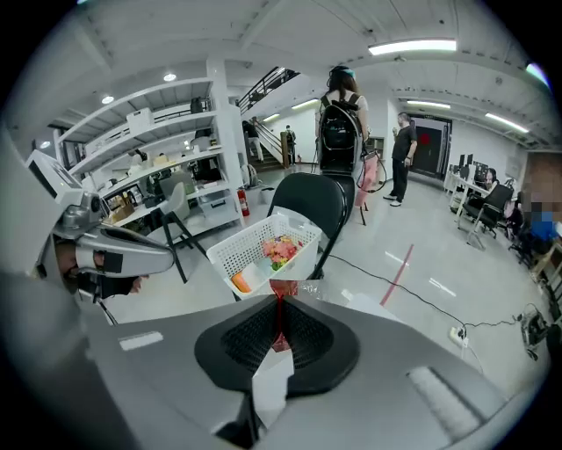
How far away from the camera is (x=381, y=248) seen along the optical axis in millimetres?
1177

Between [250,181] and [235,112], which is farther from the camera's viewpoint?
[235,112]

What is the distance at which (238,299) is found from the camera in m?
0.488

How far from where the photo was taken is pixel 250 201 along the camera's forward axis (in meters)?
2.389

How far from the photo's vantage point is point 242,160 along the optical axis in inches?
140.64

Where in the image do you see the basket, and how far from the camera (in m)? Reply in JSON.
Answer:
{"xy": [255, 246], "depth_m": 0.583}

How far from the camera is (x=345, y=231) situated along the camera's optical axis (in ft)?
4.873

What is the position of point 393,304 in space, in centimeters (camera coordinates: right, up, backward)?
(79.9, -53.1, -69.4)

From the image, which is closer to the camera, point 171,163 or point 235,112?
point 171,163

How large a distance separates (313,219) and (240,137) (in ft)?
13.089

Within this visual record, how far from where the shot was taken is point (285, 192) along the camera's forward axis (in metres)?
0.652

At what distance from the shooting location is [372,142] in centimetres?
275.4

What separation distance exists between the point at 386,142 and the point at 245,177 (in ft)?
11.718

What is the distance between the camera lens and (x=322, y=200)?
0.476 metres

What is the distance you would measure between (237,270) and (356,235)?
1.379 m

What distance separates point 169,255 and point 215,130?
2.030 meters

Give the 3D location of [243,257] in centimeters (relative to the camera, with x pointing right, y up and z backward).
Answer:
(-15.8, -11.8, -54.9)

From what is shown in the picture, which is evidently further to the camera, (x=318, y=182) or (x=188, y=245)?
(x=188, y=245)
